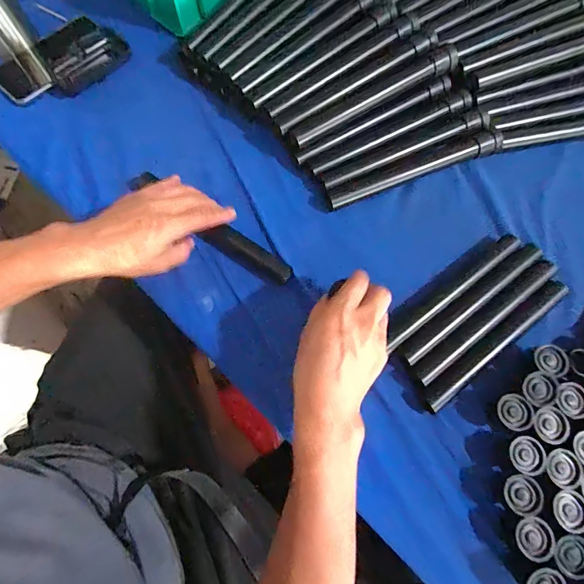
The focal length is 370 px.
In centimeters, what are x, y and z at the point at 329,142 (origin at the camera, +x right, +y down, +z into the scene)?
(4.8, -19.6, 47.9)

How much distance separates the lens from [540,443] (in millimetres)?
361

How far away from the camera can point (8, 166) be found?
1.216m

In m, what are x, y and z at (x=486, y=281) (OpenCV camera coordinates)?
(0.227, -0.012, 0.429)

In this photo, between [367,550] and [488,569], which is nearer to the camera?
[488,569]

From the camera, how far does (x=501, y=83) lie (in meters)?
0.502

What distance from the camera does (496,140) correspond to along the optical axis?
18.98 inches

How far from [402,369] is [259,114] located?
14.24 inches

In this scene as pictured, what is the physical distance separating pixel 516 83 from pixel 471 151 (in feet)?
0.421

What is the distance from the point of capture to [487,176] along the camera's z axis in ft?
1.576

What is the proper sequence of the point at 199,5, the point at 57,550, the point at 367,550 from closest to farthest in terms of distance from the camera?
the point at 57,550 < the point at 367,550 < the point at 199,5

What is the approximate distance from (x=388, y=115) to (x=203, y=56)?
25.8cm

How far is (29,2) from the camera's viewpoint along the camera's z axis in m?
0.545

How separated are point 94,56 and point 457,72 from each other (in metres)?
0.503

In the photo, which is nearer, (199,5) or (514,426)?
(514,426)

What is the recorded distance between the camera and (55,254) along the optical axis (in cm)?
34.2

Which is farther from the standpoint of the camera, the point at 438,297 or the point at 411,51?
the point at 411,51

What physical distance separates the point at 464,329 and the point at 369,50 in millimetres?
383

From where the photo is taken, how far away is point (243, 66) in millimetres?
486

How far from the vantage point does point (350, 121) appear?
1.571 feet

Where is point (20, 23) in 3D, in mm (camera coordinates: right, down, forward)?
(-375, -370, 506)

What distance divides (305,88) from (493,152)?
0.264 meters

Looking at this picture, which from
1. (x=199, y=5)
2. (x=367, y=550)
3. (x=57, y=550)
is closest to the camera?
(x=57, y=550)
